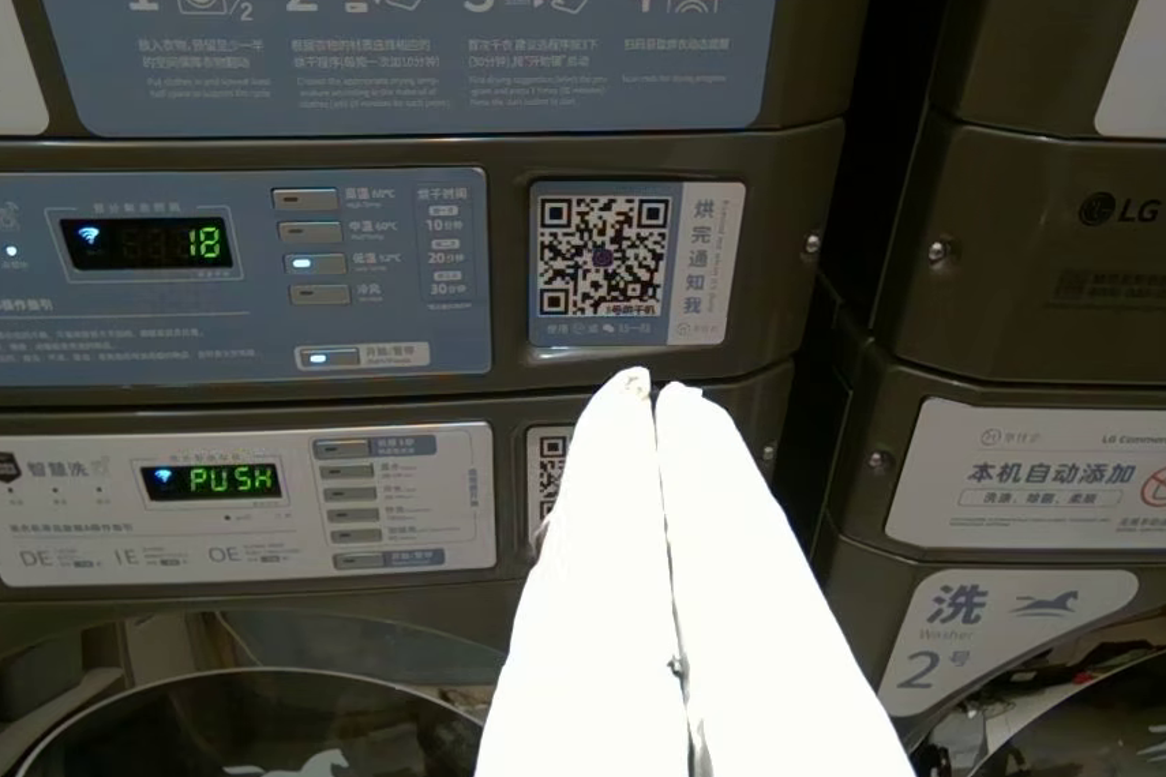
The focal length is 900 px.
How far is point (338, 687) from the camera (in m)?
0.603
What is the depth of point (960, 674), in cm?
62.0
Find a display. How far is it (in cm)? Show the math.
Position in the image: (112, 243)
Edge pixels: (66, 245), (228, 243)
Span in pixels = sqrt((228 - 66)^2 + (245 - 243)^2) = 162 px
True span ≈ 6.8 cm
Depth = focal length * true span / span in pixels = 900 * 6.8 / 162 = 37.8 cm
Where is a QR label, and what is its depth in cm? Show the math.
Position in the image: (603, 232)
Edge pixels: (536, 255), (666, 255)
Span in pixels = 666 - 536 = 130 px
True span ≈ 6.1 cm
Depth = focal length * true span / span in pixels = 900 * 6.1 / 130 = 42.2 cm
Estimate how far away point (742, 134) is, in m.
0.393
